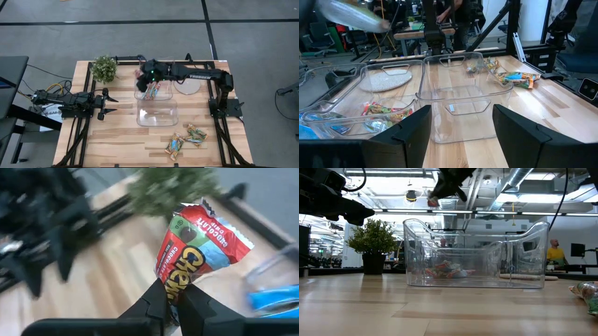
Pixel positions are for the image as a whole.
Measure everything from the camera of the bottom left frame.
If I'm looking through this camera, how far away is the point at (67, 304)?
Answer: 0.418 m
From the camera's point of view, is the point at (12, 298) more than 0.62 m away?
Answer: nope
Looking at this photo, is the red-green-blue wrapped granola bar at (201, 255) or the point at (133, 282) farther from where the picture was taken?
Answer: the point at (133, 282)
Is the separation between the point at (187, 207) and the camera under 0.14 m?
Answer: yep
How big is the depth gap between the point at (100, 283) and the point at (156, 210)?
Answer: 0.084 m
